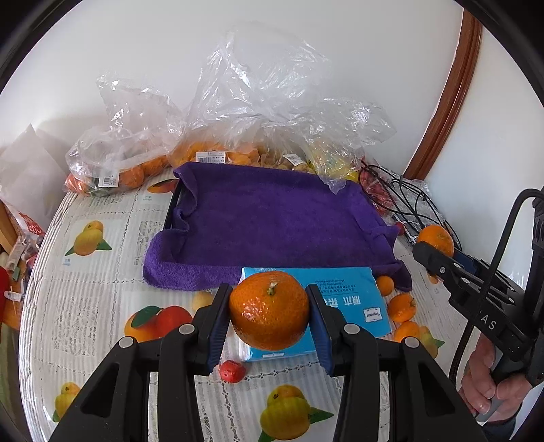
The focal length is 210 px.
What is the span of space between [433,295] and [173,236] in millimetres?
446

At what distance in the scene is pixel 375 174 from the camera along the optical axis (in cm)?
41.6

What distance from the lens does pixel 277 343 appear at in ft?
0.290

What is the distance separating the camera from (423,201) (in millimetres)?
445

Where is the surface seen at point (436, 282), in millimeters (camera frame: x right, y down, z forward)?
(335, 93, 311)

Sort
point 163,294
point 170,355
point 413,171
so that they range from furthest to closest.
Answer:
1. point 413,171
2. point 163,294
3. point 170,355

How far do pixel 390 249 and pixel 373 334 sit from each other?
0.545 feet

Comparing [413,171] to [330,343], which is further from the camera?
[413,171]

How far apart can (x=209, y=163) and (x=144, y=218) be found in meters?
0.142

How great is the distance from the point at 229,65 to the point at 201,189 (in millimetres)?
209

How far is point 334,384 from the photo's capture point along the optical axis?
18.4 cm

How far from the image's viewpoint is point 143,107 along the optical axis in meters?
0.192

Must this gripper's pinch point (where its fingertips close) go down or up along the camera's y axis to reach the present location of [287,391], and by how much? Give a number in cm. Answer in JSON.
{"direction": "down", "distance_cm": 12.6}

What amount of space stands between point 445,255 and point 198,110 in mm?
305

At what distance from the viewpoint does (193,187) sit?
12.14 inches

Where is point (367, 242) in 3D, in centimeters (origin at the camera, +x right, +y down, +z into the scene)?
(17.1, 1.0, 33.2)

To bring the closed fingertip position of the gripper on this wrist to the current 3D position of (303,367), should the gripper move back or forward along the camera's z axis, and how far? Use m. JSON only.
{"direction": "forward", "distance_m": 0.063}

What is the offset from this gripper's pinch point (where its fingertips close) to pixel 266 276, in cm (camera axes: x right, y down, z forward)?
(-0.1, -1.5, -3.1)

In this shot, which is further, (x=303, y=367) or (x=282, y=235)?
(x=282, y=235)

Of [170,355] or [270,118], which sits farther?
[270,118]

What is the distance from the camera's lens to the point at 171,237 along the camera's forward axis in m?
0.232

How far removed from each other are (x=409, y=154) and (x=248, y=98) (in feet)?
2.132

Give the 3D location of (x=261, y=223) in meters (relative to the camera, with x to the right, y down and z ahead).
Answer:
(-0.011, -0.019, 0.313)

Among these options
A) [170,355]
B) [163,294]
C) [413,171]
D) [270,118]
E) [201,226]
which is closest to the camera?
[170,355]

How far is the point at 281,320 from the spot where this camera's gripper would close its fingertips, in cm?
4.6

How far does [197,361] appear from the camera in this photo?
2.39 inches

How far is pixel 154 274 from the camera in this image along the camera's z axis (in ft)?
0.687
